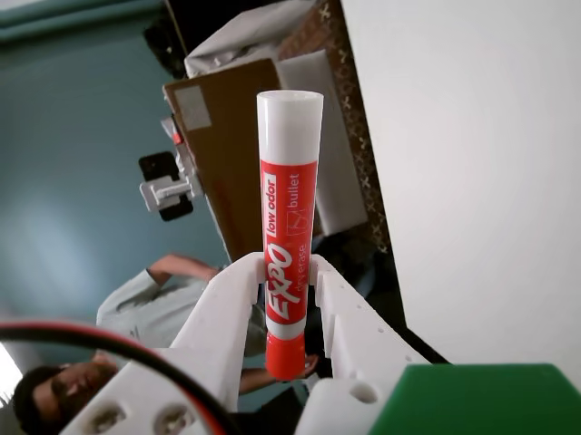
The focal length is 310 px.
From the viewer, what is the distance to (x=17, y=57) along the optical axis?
168.7 cm

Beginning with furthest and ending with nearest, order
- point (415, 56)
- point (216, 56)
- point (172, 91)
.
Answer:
point (216, 56) → point (172, 91) → point (415, 56)

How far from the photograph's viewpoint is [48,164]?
6.360 feet

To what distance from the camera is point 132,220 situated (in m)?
2.239

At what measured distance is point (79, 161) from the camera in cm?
198.5

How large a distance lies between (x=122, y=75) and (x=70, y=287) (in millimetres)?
1521

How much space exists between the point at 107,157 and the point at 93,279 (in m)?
0.923

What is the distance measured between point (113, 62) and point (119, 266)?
137.5cm

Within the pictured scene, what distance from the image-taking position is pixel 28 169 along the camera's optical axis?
1913 mm

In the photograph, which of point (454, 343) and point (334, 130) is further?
point (334, 130)

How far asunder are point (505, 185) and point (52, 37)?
90.61 inches

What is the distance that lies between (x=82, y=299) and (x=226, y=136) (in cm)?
224.7

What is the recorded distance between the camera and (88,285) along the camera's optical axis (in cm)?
231.0

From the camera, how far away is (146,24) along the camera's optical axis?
6.015 ft

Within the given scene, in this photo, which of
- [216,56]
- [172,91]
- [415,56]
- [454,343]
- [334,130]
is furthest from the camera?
[216,56]

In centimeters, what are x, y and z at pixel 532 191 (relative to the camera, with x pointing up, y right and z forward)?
(2.2, 17.6, 22.7)

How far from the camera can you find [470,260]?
0.314 m

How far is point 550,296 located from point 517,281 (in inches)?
1.09

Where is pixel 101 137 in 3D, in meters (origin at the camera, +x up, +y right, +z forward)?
(0.526, -1.168, 1.967)

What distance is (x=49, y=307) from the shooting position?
228.3 cm

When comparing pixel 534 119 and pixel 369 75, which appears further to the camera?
pixel 369 75

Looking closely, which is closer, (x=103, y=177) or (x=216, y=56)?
(x=216, y=56)

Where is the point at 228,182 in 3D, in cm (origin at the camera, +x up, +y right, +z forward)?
(9.7, -15.0, 77.7)
